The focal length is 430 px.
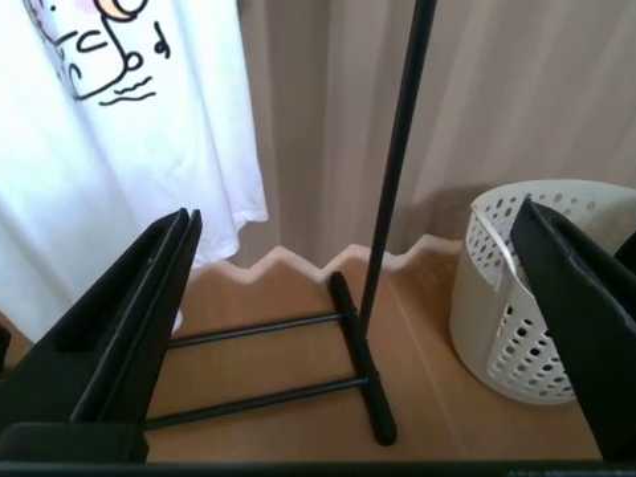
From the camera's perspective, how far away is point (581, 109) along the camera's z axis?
37.86 inches

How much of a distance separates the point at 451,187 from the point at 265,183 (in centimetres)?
44.4

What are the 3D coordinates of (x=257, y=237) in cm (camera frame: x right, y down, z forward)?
(-14.6, -0.3, 105.3)

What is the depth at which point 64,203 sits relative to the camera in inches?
16.82

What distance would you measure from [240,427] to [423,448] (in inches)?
13.72

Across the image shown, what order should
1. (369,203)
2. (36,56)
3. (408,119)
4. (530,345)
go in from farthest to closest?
(369,203) → (530,345) → (408,119) → (36,56)

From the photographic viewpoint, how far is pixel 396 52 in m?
0.800

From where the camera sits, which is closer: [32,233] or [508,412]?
[32,233]

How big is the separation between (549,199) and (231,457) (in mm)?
816

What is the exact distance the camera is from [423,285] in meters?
1.108

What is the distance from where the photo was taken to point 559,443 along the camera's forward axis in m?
0.829

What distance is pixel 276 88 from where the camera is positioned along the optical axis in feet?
2.665

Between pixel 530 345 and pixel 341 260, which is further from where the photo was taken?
pixel 341 260

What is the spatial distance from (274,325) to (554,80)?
31.04 inches

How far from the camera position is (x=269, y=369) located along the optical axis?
91.7cm

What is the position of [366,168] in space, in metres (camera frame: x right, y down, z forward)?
(0.110, -0.160, 0.996)

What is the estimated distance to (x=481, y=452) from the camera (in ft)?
2.664

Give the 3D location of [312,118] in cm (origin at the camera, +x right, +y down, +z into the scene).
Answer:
(-1.2, -23.0, 83.2)

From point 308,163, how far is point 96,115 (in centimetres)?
49.4

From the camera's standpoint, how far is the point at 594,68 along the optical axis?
88.9cm

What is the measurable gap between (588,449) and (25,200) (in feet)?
3.262

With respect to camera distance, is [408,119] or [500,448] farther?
[500,448]

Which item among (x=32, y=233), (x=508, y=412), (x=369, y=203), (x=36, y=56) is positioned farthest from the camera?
(x=369, y=203)
